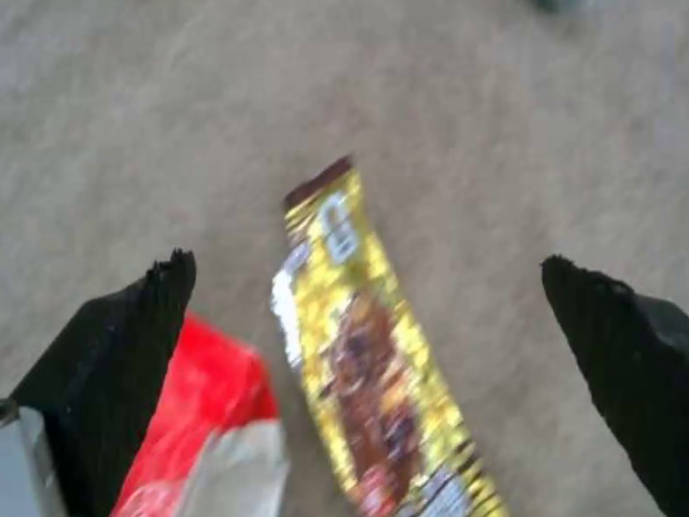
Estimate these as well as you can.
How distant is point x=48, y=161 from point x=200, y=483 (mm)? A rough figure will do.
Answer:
223 mm.
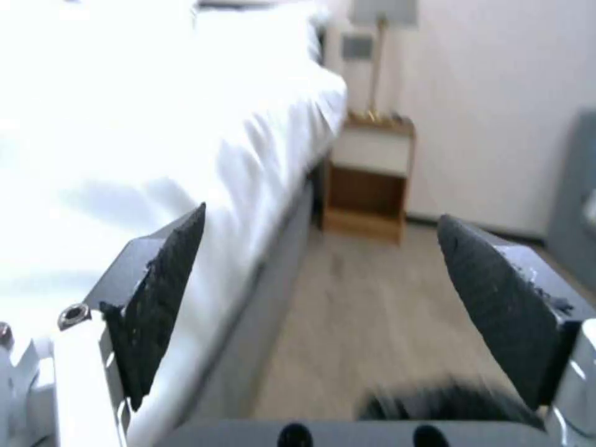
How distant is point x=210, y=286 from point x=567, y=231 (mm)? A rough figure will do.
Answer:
1913 mm.
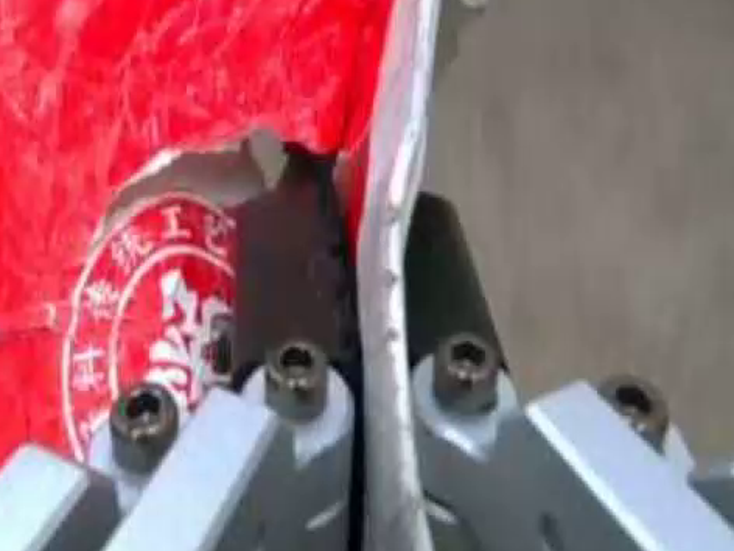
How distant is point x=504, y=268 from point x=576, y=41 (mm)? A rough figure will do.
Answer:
374 mm.
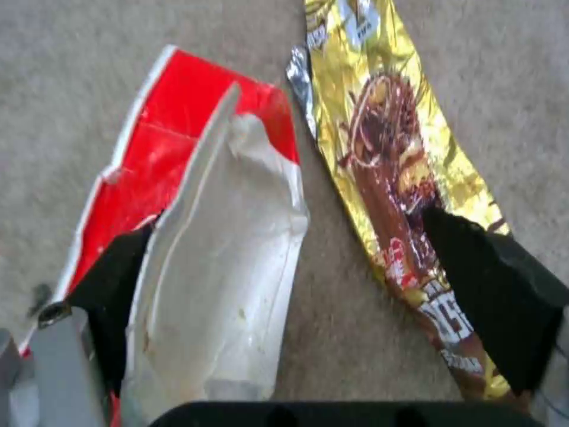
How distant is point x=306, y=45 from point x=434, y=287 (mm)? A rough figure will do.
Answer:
140 mm.
